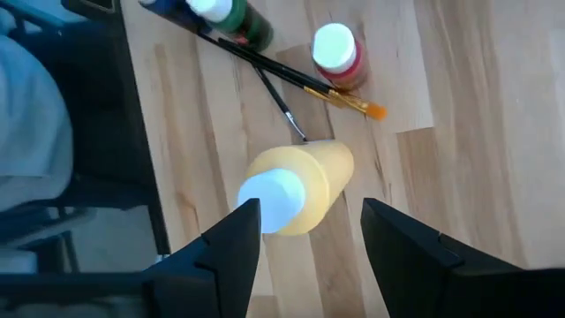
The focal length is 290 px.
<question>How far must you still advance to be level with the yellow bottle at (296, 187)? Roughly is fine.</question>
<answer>Around 27 mm to go.</answer>
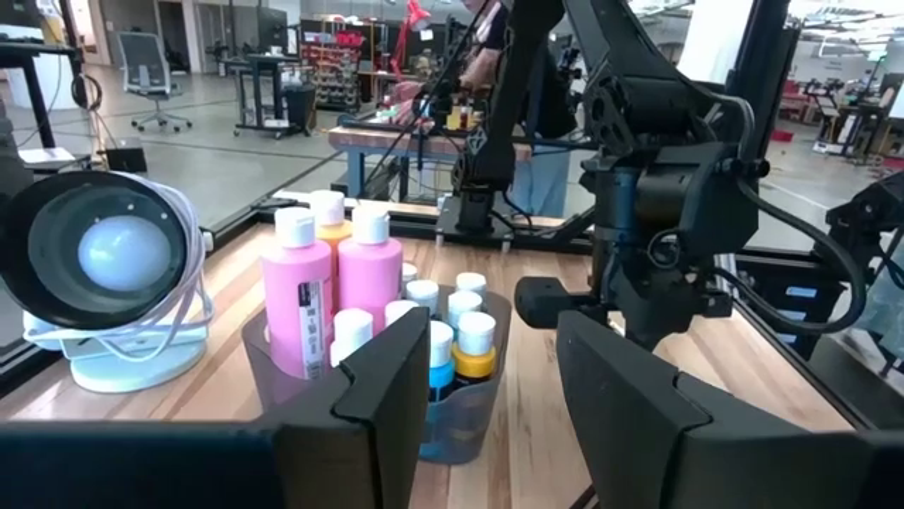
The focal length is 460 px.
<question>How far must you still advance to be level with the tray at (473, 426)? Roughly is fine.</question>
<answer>Around 171 mm to go.</answer>
